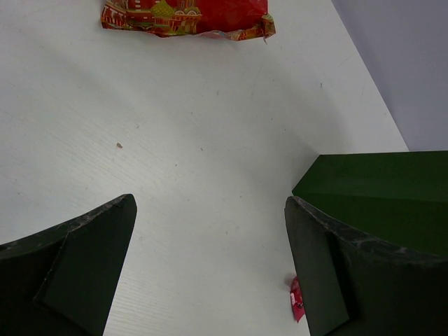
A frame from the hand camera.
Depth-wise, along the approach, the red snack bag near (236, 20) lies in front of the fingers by 24.7 cm.
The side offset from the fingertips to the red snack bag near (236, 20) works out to 2.4 cm right.
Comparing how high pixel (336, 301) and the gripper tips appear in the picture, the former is lower.
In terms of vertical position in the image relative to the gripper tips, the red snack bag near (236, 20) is further up.
